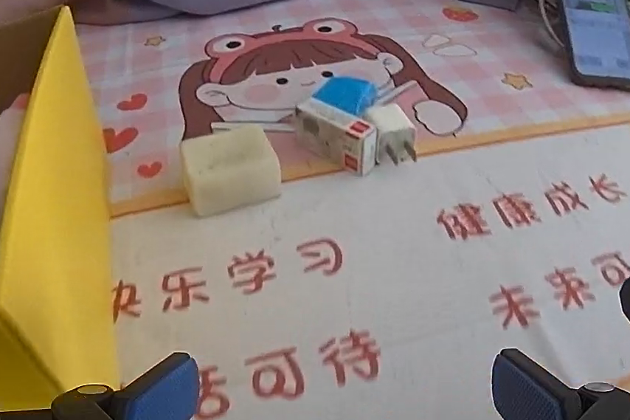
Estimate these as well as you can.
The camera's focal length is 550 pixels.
Which of the phone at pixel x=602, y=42 or the small white box at pixel x=344, y=139 would need the larger backdrop to be photographed in full? Format: JSON
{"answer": "the phone"}
To describe the small white box at pixel x=344, y=139 compared to the phone in real life, which word is accurate, bigger or smaller? Format: JSON
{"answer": "smaller"}
To bring the phone to the middle of the view, should the viewport pan right or left? Format: JSON
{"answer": "right"}
Starting from the centre of the picture, which direction leads toward the phone, right or left? Format: JSON
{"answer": "right"}
